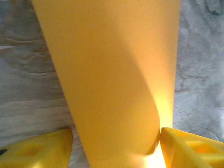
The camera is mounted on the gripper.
Query: Judging from the image, how far is the paper @ column 112, row 70 from the surface at column 214, row 44?
Result: The segment joining the paper @ column 112, row 70 and the surface at column 214, row 44 has a length of 154 millimetres.
Query: Judging from the image, how far is the surface at column 45, row 15 from the surface at column 179, row 100?
Result: The segment joining the surface at column 45, row 15 and the surface at column 179, row 100 has a length of 155 millimetres.
Query: Judging from the image, how far is the surface at column 37, row 87 from the surface at column 90, row 60?
Result: The segment joining the surface at column 37, row 87 and the surface at column 90, row 60 has a length of 33 millimetres.
Query: Judging from the image, how far is the surface at column 173, row 19 from the surface at column 124, row 62?
Result: The segment joining the surface at column 173, row 19 and the surface at column 124, row 62 has a length of 61 millimetres.
Query: I need to know which is nearer the camera, the paper @ column 112, row 70 or the surface at column 214, row 44.
Result: Of the paper @ column 112, row 70 and the surface at column 214, row 44, the camera is closer to the paper @ column 112, row 70.
Query: Which is the more distant of the surface at column 90, row 60 and the surface at column 179, row 100?
Result: In this photo, of the surface at column 90, row 60 and the surface at column 179, row 100, the more distant one is the surface at column 179, row 100.
Query: What distance separates the surface at column 124, row 62 from the camera?
Result: From the look of it, the surface at column 124, row 62 is 93 millimetres from the camera.
Query: Say the depth of the surface at column 173, row 19.
Result: The range from the camera to the surface at column 173, row 19 is 113 millimetres.
